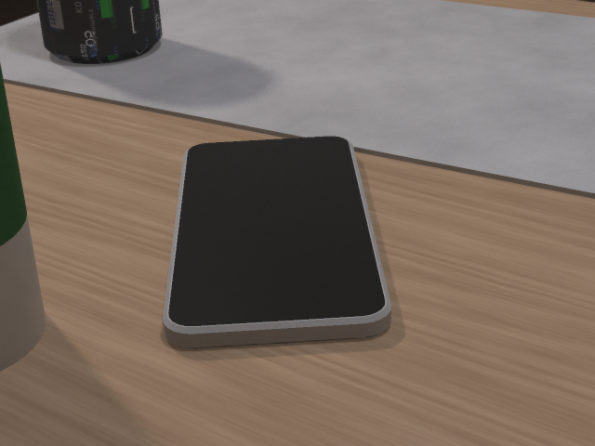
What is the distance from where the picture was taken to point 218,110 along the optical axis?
20.03 inches

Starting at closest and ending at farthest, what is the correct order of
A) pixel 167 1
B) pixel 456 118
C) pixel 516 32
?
pixel 456 118, pixel 516 32, pixel 167 1

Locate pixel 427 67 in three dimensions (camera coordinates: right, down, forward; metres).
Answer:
(0.068, -0.082, 0.552)

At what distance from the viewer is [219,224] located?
0.387 m

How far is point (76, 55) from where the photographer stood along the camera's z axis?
0.572 meters

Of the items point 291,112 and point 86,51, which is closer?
point 291,112

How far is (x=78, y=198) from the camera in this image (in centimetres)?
43.1

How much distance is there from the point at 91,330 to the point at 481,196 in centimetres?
16.5

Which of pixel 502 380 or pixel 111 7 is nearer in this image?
pixel 502 380

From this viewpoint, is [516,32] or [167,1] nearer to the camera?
[516,32]

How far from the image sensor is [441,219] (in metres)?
0.401

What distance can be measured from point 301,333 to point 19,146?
8.48 inches

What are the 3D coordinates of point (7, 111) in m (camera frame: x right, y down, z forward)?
(-0.086, -0.033, 0.312)

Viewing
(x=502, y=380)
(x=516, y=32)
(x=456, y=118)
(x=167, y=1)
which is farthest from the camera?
(x=167, y=1)

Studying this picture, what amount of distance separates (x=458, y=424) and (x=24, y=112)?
0.314 meters

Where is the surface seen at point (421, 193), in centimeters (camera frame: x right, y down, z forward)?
(5.0, -1.2, 42.2)

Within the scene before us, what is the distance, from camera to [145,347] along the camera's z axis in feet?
1.086

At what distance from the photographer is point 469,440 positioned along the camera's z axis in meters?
0.284

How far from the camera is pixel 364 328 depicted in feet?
1.074

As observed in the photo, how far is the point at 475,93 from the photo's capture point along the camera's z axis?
1.687ft

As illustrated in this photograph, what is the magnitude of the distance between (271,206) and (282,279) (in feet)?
0.181

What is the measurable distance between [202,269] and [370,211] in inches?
3.27

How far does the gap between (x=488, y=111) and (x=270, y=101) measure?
4.17 inches
